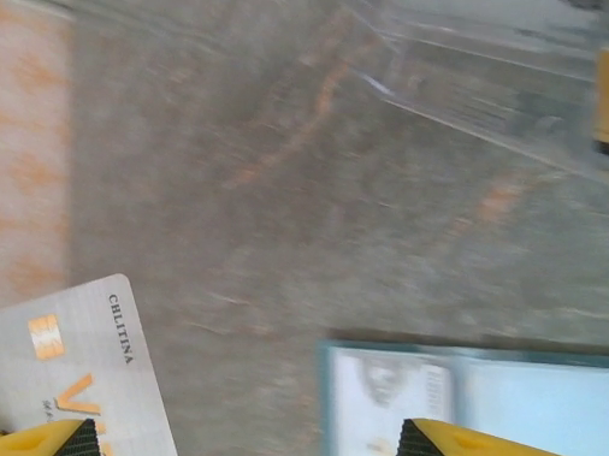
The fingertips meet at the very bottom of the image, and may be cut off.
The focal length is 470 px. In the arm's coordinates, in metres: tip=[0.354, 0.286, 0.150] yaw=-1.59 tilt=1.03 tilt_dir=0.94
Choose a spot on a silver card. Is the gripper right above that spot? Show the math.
Silver card: pixel (80, 380)
Spot straight below the gripper: (526, 374)
Gap right in the image: about -0.050 m
Gap up in the image: about 0.006 m
Image right, in the arm's axes = (cos(yaw), sin(yaw)) = (cos(-1.59), sin(-1.59)) = (-0.019, -1.000)
Image up, in the arm's axes = (-sin(yaw), cos(yaw)) = (1.000, -0.019)
Move = gap right * image right + gap up * image up = -0.050 * (-0.019, -1.000) + 0.006 * (1.000, -0.019) = (0.007, 0.050) m
Goal = tip + move = (0.354, 0.286) + (0.007, 0.050) = (0.361, 0.336) m
Distance to move = sqrt(0.007^2 + 0.050^2) = 0.050 m
Lined up (within 0.02 m)? 0.050 >= 0.02, so no
